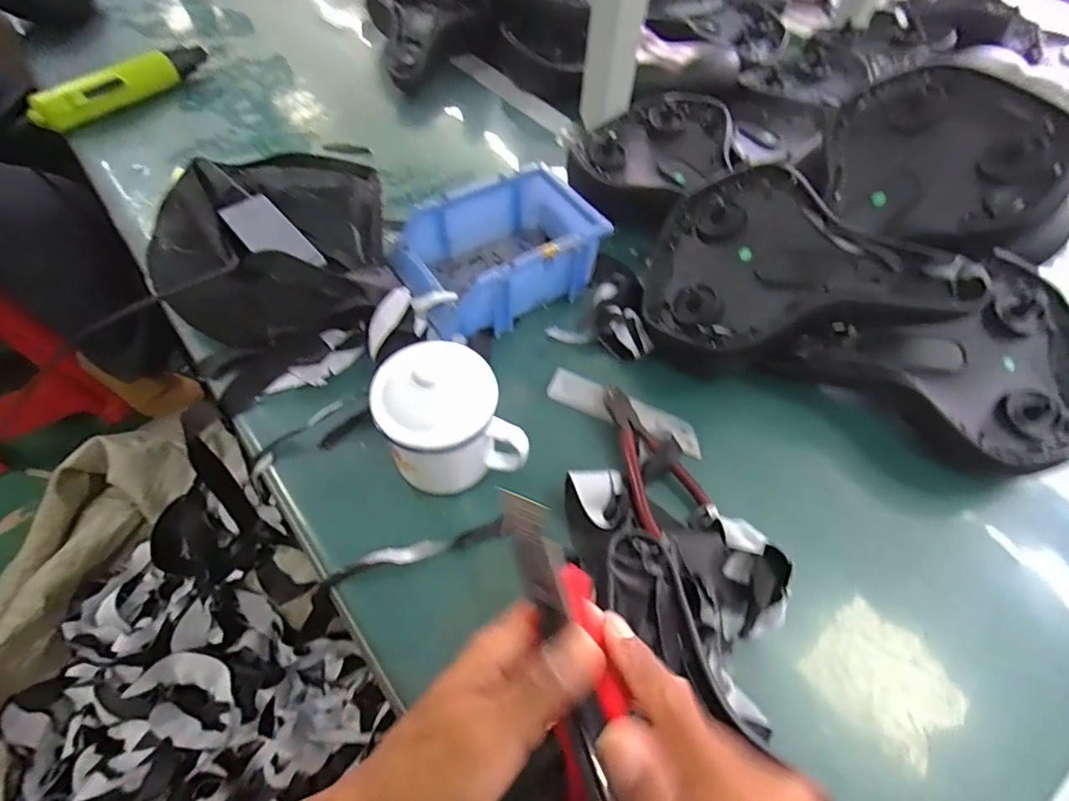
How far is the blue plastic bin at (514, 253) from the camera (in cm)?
50.4
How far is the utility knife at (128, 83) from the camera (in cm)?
68.4
